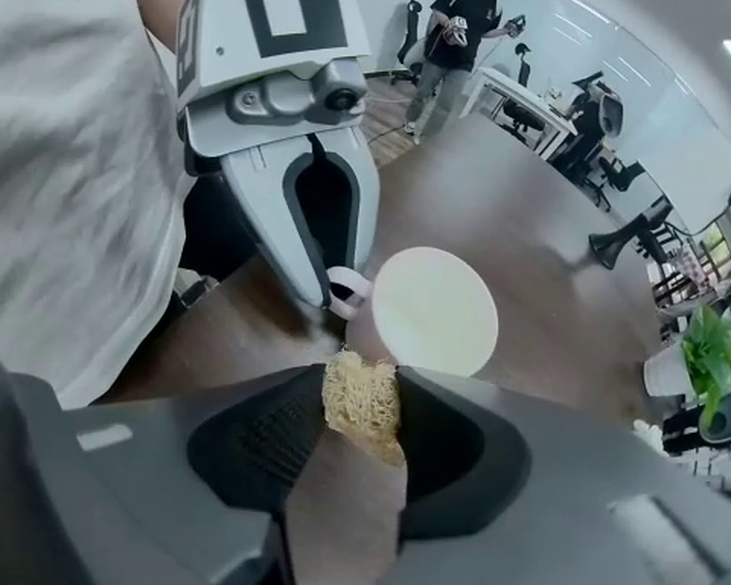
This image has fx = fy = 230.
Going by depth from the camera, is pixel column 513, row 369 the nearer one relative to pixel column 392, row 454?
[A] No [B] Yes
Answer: A
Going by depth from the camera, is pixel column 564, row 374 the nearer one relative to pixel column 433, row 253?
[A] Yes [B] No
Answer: B
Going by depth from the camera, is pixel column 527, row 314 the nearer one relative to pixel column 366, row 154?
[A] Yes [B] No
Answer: B
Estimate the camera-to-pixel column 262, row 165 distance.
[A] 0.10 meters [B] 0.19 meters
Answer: A
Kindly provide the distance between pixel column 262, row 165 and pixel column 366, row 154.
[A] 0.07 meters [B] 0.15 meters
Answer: A
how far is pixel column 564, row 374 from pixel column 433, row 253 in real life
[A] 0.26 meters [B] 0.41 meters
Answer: A
